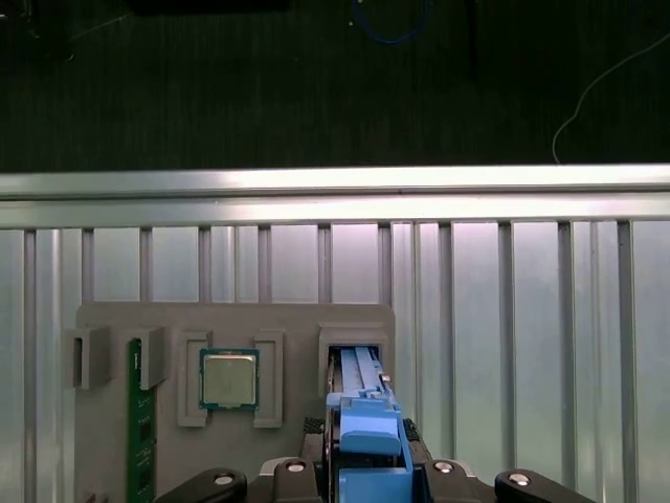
<question>What's the processor's width? I need it in centimetres.</question>
<answer>about 3.5 centimeters</answer>
<question>From the camera's point of view, which is nearer: the blue bracket or the processor?</question>
<answer>the blue bracket</answer>
<question>From this vantage point, how far off is the green memory stick? I need it in centimetres.</question>
<answer>about 24.3 centimeters</answer>
